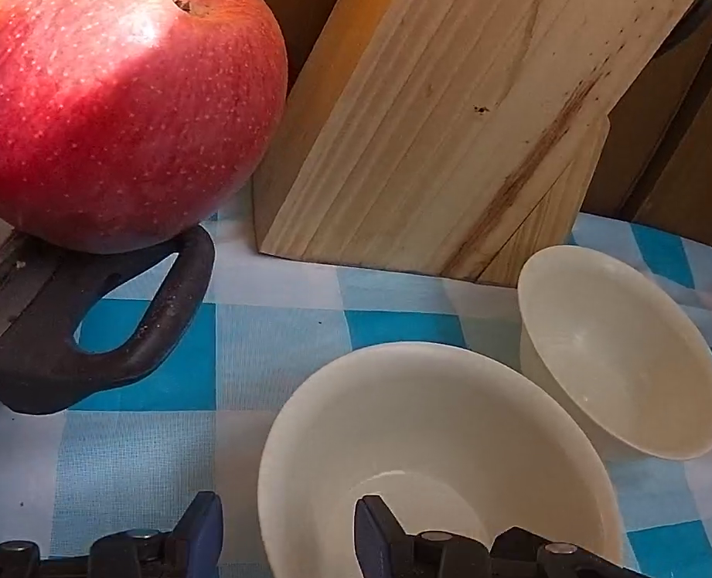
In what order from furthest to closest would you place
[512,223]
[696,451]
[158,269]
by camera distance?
[512,223], [158,269], [696,451]

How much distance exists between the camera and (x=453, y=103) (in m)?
0.224

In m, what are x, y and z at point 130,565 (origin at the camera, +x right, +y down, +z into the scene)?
(-0.036, 0.044, 0.079)

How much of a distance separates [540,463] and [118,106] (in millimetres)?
166

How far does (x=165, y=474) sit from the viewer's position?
0.179 metres

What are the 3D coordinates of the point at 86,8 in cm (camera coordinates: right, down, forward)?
(-5.2, -6.0, 9.9)

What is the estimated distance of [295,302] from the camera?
25.1 cm

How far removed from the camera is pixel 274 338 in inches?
9.24

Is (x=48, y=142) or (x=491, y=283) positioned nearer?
(x=48, y=142)

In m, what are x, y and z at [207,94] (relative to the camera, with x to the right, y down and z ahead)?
(-0.030, -0.042, 0.116)

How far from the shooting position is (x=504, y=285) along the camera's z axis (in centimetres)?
30.1

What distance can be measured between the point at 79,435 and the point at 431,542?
136 mm

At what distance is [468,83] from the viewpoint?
0.218m

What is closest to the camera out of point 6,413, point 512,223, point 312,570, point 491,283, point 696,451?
point 312,570

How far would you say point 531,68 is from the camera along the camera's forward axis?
0.215 metres

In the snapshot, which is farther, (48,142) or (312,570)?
(312,570)

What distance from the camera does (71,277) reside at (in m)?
0.143

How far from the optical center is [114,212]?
0.388 feet

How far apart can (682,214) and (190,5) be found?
0.393 metres

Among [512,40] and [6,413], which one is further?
[512,40]

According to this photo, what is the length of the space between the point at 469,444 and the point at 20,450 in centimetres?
15.7

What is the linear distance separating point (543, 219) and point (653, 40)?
0.106 metres

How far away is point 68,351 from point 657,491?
0.249 metres
